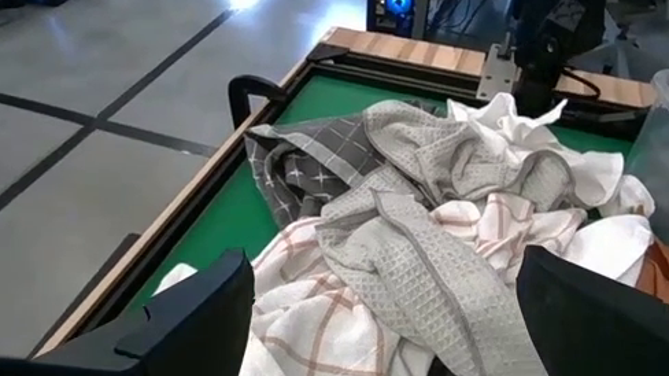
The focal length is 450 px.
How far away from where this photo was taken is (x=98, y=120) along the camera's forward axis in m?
2.080

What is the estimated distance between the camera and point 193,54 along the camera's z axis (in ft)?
8.241

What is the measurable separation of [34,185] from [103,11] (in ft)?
5.365

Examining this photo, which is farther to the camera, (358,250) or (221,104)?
(221,104)

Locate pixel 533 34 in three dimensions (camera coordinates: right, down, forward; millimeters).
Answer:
(280, -214, 615)

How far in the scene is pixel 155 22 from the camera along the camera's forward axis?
2.785m

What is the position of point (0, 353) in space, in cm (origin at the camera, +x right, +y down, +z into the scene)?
(-97.0, 48.0, 129.2)

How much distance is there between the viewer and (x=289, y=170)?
53.8 centimetres

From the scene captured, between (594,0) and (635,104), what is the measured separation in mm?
226

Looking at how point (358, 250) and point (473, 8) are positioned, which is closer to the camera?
point (358, 250)

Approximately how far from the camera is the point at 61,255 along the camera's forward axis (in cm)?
153.5

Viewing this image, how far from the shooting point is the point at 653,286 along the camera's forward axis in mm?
404

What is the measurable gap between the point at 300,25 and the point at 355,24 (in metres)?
0.343

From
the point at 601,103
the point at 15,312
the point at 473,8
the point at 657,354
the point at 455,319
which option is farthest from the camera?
the point at 473,8

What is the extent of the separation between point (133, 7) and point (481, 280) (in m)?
3.224

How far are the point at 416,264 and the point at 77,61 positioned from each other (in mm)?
2663

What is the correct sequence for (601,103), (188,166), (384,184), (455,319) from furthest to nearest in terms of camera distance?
(188,166), (601,103), (384,184), (455,319)

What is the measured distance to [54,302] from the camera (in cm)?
140.6

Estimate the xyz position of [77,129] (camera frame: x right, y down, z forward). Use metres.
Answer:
(-1.165, -0.264, 2.029)

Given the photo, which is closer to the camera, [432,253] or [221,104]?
[432,253]

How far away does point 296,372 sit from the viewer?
1.173 ft

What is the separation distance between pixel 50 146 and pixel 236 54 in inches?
41.66

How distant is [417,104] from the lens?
0.613 m
